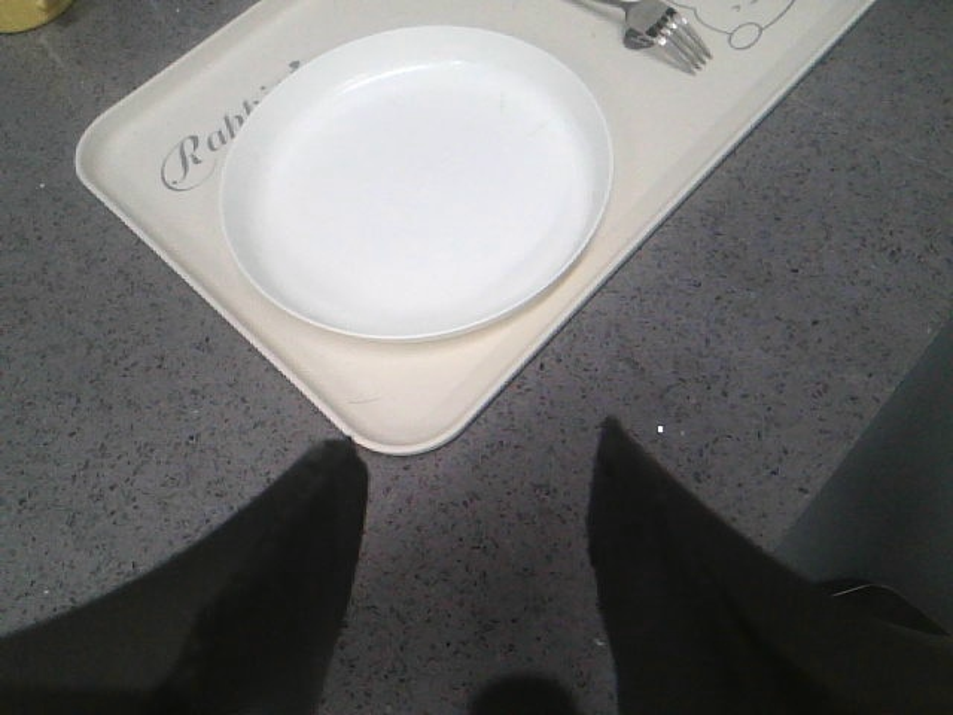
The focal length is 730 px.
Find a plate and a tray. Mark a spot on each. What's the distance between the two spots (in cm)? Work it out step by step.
Plate: pixel (414, 185), depth ~ 35.9 cm
Tray: pixel (151, 155), depth ~ 38.7 cm
Gap across the image ~ 14.2 cm
Depth gap = 38.7 - 35.9 = 2.8 cm
Distance = sqrt(gap across the image**2 + depth gap**2) = sqrt(14.2**2 + 2.8**2) = 14.5 cm
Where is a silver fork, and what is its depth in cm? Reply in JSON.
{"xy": [690, 52], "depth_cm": 38.4}
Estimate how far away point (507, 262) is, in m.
0.332
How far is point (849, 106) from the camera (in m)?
0.358
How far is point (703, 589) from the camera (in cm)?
8.0
